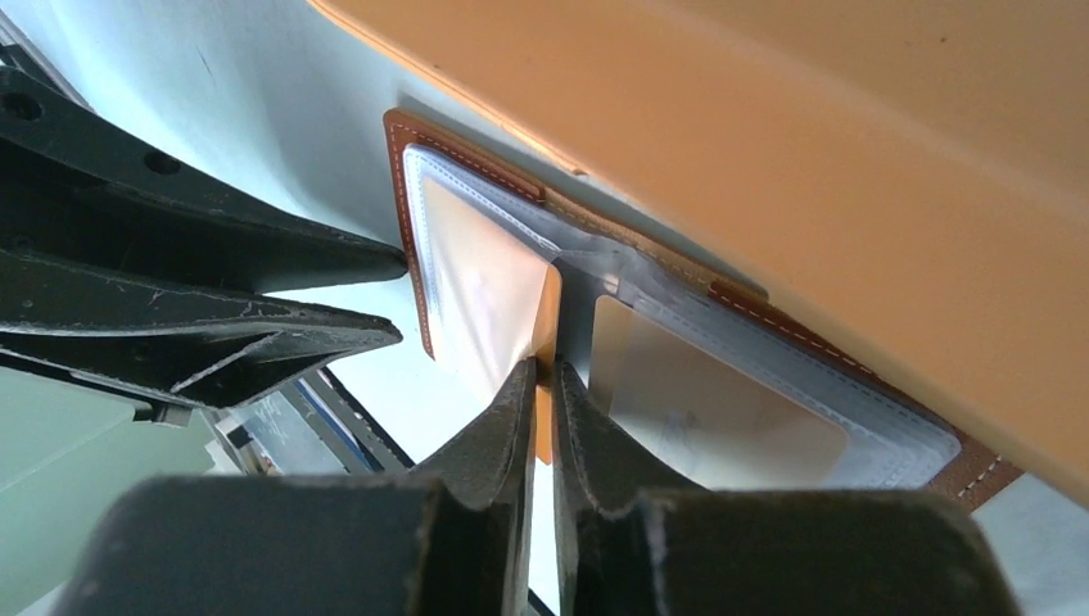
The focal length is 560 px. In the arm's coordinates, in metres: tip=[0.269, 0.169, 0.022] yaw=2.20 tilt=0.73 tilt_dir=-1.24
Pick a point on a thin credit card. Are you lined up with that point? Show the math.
Thin credit card: pixel (550, 309)
Spot straight below the gripper: (558, 358)
Error right in the picture ≈ 0.000 m
Error up in the picture ≈ 0.021 m
Picture right, in the arm's axes = (cos(yaw), sin(yaw)) = (cos(2.20), sin(2.20)) = (-0.589, 0.808)
Picture up, in the arm's axes = (-sin(yaw), cos(yaw)) = (-0.808, -0.589)
Move = error right * picture right + error up * picture up = 0.000 * (-0.589, 0.808) + 0.021 * (-0.808, -0.589) = (-0.017, -0.012) m
Target = tip + move = (0.269, 0.169) + (-0.017, -0.012) = (0.252, 0.157) m
Distance to move = sqrt((-0.017)^2 + (-0.012)^2) = 0.021 m
Lined up (within 0.02 m)? 0.021 >= 0.02, so no
